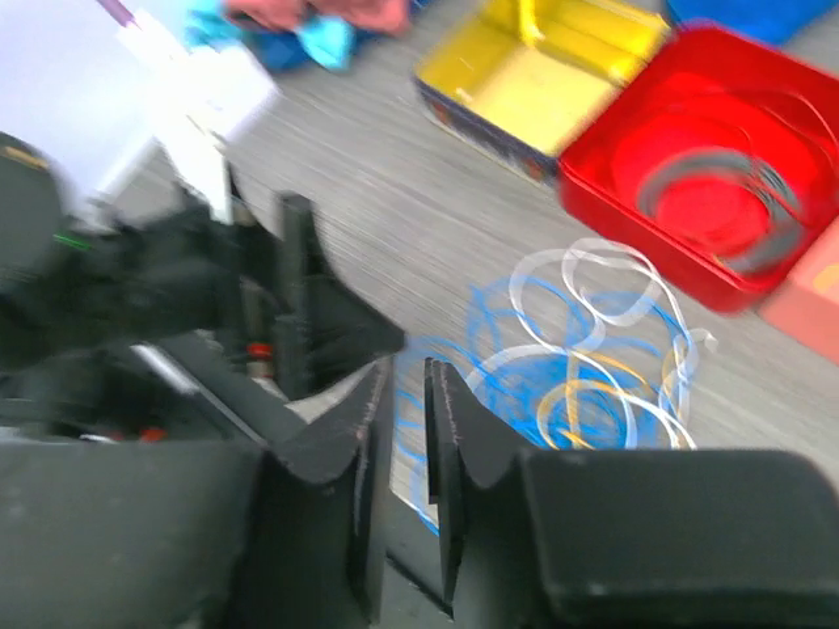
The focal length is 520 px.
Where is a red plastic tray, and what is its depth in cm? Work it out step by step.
Location: (715, 88)
Endpoints: (649, 256), (787, 57)
Span in pixels = √((787 − 649)² + (256 − 57)²) = 242 px
Real span ≈ 19.2 cm
Depth = focal length × real span / span in pixels = 520 × 19.2 / 242 = 41.3 cm
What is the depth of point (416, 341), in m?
0.441
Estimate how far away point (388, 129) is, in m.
0.526
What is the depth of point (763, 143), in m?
0.434
